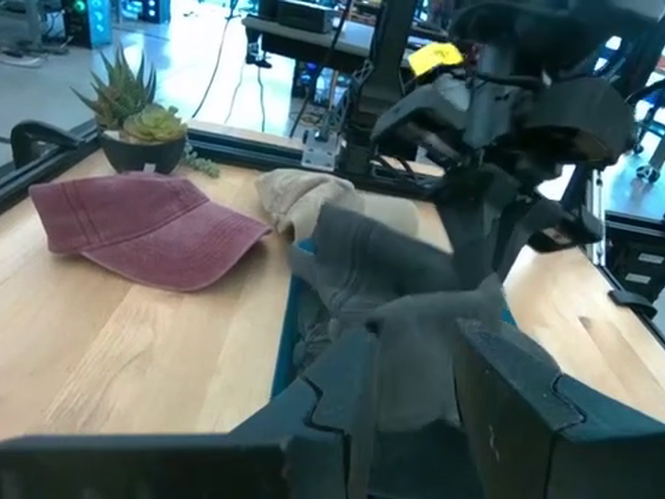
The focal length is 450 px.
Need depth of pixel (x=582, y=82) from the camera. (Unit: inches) ~10.1in
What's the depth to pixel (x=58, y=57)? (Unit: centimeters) ~397.6cm
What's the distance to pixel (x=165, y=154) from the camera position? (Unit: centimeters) ~58.5cm
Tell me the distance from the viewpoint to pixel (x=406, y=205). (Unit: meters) ~0.583m
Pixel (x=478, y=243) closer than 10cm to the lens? no
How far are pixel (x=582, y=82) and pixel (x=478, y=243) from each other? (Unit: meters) ~0.114m
